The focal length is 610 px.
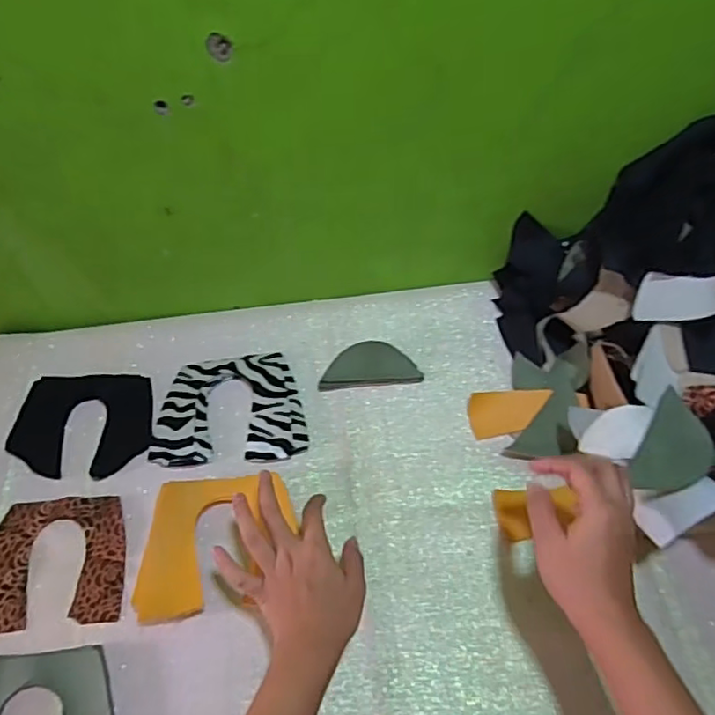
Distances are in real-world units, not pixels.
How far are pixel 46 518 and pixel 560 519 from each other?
497 millimetres

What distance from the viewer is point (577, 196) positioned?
66.8cm

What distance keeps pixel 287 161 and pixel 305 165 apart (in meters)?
0.020

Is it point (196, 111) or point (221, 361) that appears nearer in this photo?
point (196, 111)

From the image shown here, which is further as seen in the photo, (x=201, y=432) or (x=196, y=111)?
(x=201, y=432)

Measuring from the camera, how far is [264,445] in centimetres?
64.6

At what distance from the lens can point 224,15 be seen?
1.512 ft

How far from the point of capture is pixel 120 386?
694 mm

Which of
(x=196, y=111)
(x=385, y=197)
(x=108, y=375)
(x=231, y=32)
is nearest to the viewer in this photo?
(x=231, y=32)

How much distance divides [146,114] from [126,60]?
0.047 m

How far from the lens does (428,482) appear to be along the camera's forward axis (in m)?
0.632

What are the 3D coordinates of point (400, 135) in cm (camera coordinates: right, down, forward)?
(4.0, -21.1, 57.1)

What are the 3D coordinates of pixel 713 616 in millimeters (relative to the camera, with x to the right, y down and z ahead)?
(310, 226, 558)

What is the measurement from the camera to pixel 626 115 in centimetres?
59.4

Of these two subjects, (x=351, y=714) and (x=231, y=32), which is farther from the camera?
(x=351, y=714)

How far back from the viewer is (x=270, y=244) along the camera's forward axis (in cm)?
67.9

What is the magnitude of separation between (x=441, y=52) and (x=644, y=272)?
0.282m

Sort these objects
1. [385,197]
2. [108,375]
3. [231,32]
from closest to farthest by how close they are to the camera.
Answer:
[231,32] < [385,197] < [108,375]

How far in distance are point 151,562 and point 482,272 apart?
48.6cm

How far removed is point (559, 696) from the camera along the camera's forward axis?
0.531 meters

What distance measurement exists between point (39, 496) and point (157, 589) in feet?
0.582

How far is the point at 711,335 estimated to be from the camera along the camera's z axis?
55.0cm

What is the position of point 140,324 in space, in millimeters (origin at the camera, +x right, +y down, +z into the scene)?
(-268, -41, 738)
